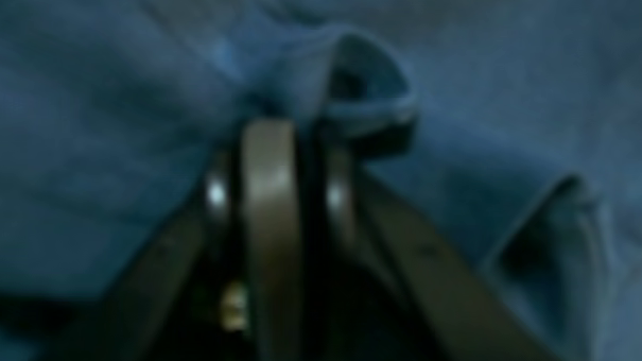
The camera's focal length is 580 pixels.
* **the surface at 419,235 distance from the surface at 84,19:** 0.07 meters
